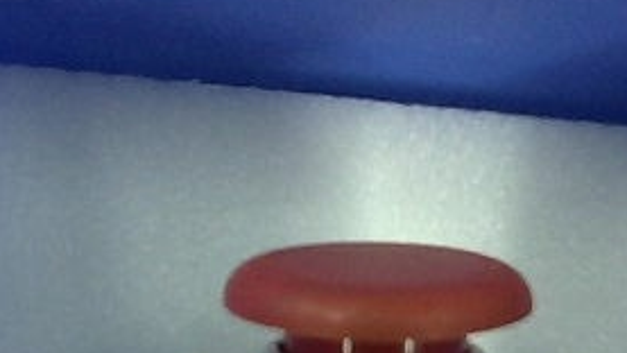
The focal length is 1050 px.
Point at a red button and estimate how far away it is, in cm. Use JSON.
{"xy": [361, 306], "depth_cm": 13.2}
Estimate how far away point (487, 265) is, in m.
0.145
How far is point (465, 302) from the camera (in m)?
0.136
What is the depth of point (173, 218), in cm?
17.7
